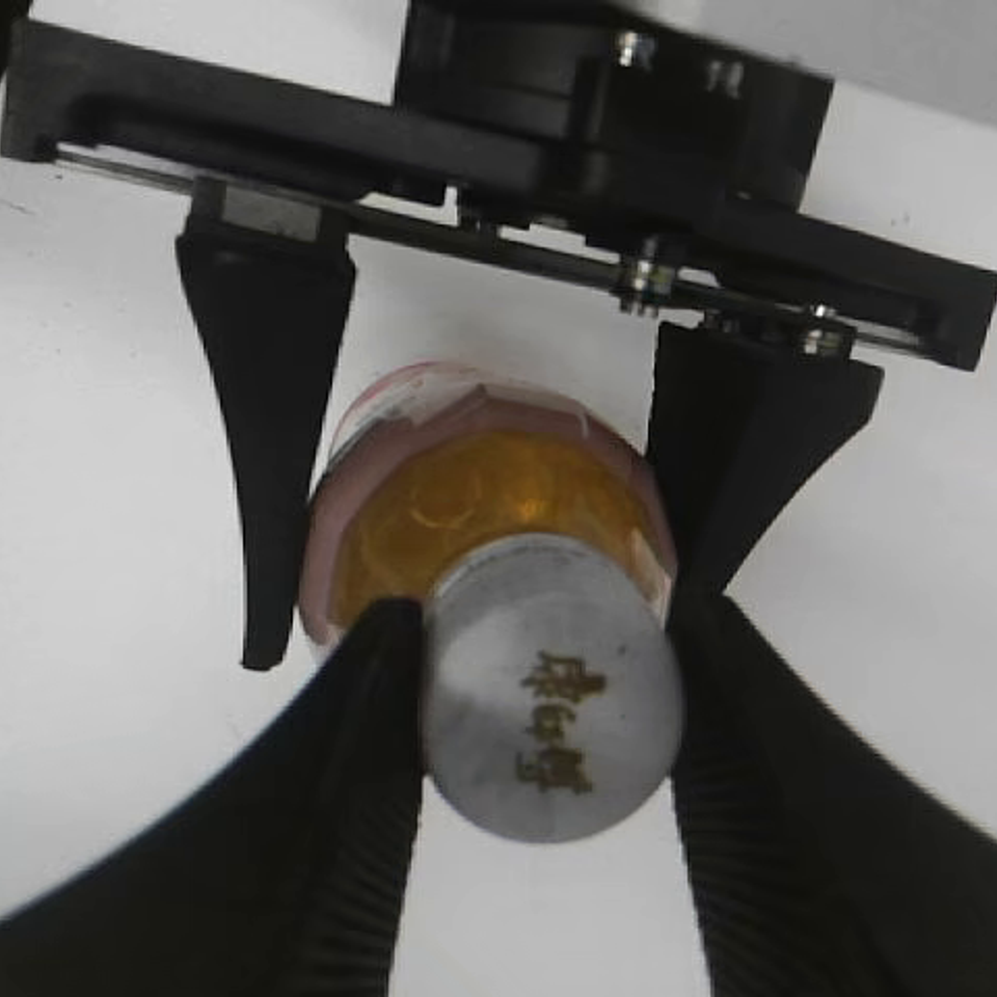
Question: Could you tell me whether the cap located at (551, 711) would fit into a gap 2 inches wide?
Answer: Yes

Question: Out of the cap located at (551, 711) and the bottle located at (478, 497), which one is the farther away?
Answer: The bottle

